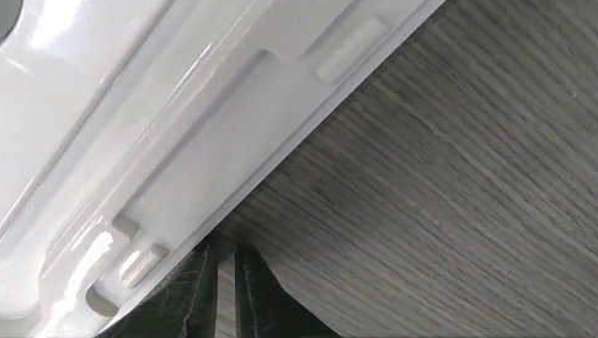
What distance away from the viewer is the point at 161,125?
115 millimetres

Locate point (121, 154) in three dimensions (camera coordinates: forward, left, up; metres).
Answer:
(0.118, 0.041, 0.003)

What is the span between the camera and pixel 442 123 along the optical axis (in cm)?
12.8

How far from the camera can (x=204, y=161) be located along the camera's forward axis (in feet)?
0.397

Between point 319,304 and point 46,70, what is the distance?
0.099 meters

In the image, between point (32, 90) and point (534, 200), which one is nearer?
point (32, 90)

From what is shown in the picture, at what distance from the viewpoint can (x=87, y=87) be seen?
4.38 inches

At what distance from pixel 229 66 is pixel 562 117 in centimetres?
7.8

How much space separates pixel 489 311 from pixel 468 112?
6.9 centimetres

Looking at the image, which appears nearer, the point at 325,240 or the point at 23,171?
the point at 23,171

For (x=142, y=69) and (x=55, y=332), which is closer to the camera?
(x=142, y=69)

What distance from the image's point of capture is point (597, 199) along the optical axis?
0.145m

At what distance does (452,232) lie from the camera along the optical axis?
0.147m

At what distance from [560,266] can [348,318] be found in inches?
2.39

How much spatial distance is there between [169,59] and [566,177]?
0.101 m

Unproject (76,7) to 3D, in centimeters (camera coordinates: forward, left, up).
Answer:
(10.4, 4.5, 3.3)

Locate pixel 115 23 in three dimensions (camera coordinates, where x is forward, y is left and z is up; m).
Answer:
(0.106, 0.038, 0.030)

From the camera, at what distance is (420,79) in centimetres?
12.3

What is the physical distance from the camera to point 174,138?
117 millimetres

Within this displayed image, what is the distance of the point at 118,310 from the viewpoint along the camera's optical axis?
139 millimetres

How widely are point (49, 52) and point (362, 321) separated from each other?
11.5 centimetres
